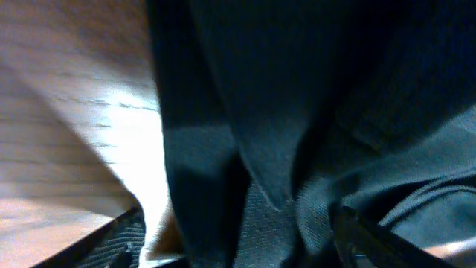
Operator: On which side, left or right, of the fingers is the black fabric @ x=316, y=89?
Robot: right
Operator: Before grasping, in my camera's picture, do I need to go up or down to point straight at the black fabric @ x=316, y=89?
Robot: up
